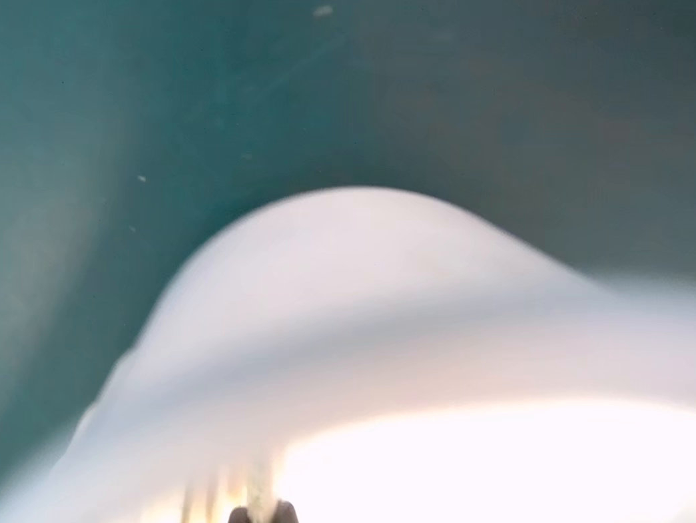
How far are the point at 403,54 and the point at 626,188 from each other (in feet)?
0.16

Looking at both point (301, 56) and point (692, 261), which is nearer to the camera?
point (301, 56)

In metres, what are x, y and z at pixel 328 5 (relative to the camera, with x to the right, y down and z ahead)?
(-0.004, -0.038, 0.071)

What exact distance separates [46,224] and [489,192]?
3.36 inches

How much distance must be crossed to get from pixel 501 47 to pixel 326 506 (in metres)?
0.10

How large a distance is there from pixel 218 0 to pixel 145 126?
2.3 centimetres

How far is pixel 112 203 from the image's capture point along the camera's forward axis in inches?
3.06

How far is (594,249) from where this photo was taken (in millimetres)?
101

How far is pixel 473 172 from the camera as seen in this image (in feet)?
0.29

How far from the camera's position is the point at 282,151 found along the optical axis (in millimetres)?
80

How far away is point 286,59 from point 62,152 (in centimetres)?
4.3

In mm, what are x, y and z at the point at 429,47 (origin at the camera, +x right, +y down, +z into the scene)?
(13, -33, 77)

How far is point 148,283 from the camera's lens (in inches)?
3.40

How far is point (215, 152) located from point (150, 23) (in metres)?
0.02

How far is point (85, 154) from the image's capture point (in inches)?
2.87

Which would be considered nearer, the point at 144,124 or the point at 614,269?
the point at 144,124

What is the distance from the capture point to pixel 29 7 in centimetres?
6.1

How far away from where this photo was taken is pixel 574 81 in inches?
3.32

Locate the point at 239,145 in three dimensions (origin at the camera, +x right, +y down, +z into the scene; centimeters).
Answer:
(-2.0, -2.0, 7.8)

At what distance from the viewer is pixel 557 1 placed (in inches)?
3.07

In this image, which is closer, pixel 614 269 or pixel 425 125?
pixel 425 125
